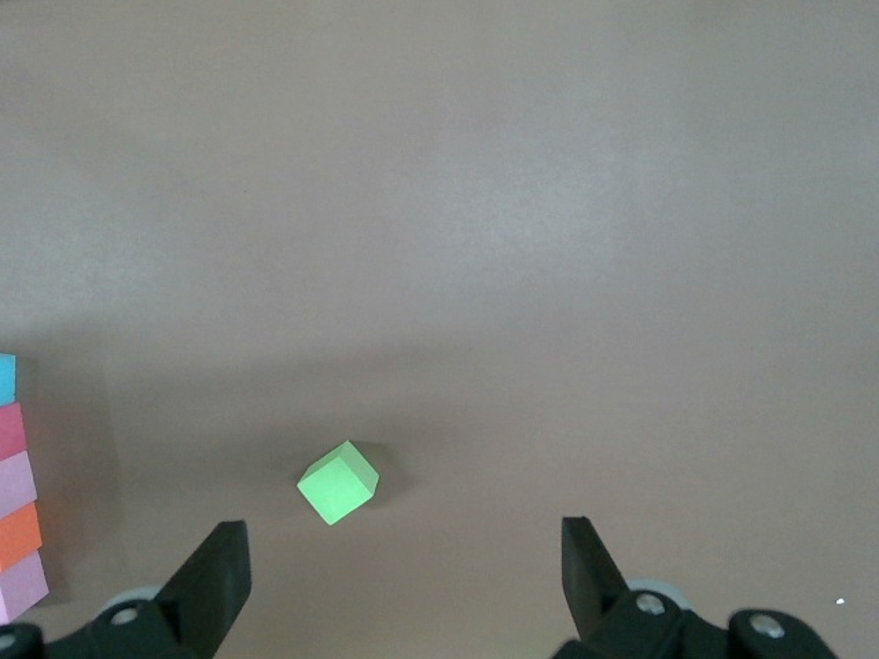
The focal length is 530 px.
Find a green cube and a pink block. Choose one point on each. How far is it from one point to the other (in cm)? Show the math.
Green cube: pixel (339, 481), depth ~ 57.6 cm
Pink block: pixel (17, 477), depth ~ 62.3 cm
Offset across the image ~ 39.2 cm
Depth offset = 62.3 - 57.6 = 4.7 cm
Total distance = sqrt(offset across the image**2 + depth offset**2) = sqrt(39.2**2 + 4.7**2) = 39.5 cm
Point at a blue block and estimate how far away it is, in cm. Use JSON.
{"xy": [7, 360], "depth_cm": 61.7}
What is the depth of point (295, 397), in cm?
63.0
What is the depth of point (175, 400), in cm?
63.3
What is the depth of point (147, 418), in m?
0.636
